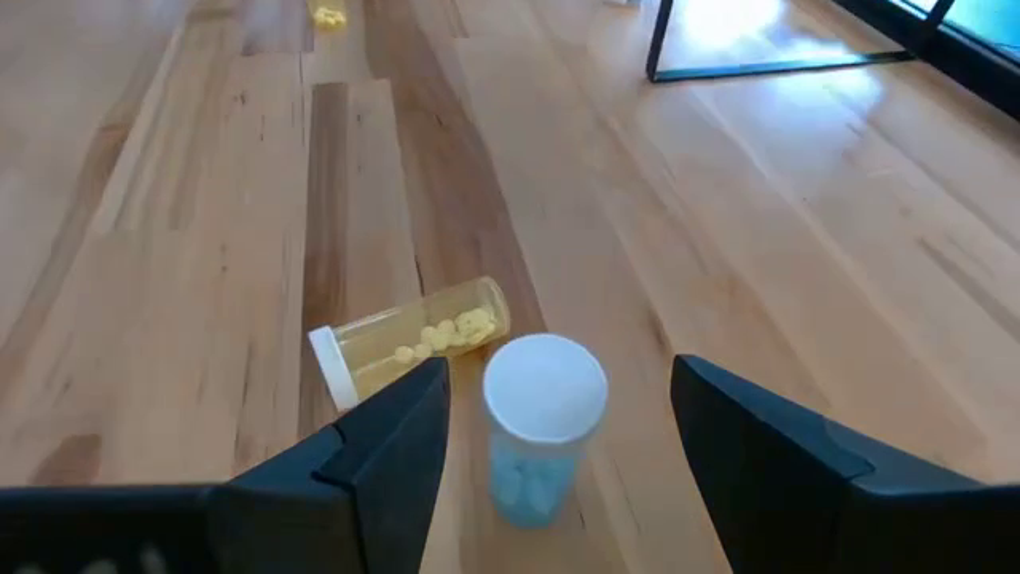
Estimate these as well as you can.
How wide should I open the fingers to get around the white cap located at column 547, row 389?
0.025 m
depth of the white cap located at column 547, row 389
0.107 m
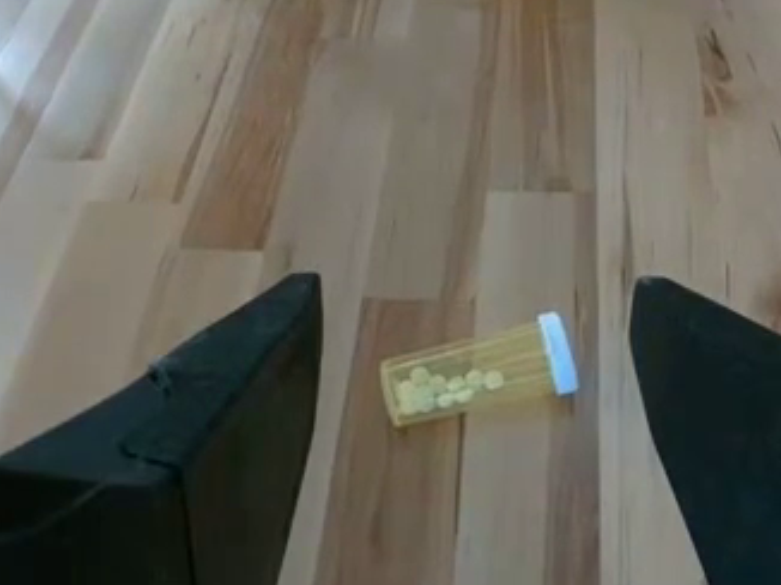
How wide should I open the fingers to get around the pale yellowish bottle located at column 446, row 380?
0.022 m
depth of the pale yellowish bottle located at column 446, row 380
0.274 m
